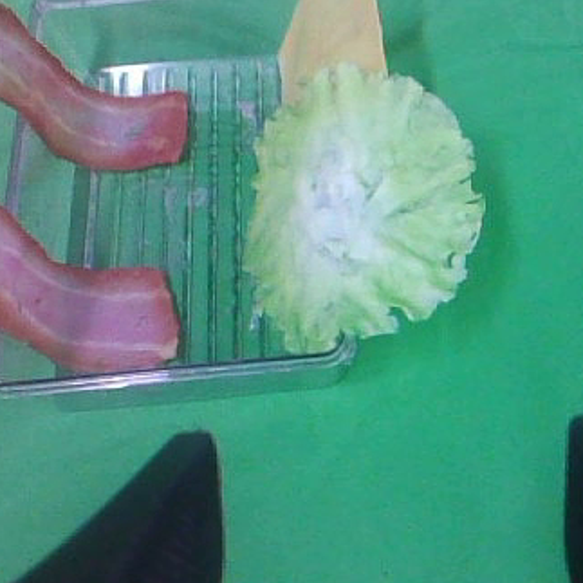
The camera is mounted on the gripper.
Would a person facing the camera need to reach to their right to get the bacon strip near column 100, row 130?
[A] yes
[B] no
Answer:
[A] yes
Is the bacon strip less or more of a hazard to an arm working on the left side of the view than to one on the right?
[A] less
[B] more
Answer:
[B] more
